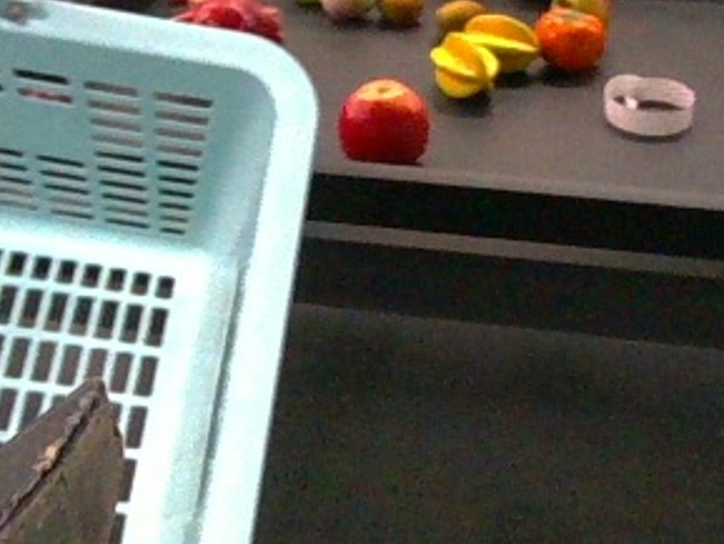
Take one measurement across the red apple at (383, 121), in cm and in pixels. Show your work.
Real size ≈ 9.0 cm
Endpoints: (339, 121), (429, 121)
Size in the image = 429 - 339 = 90 px
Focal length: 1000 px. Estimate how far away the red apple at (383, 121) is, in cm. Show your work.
Depth = focal length · real size / size in the image = 1000 · 9.0 / 90 = 100.0 cm
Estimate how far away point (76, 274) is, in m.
0.565
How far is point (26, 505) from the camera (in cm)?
8.1
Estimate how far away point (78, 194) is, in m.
0.543
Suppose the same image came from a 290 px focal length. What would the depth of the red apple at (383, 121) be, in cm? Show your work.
Depth = focal length · real size / size in the image = 290 · 9.0 / 90 = 29.0 cm
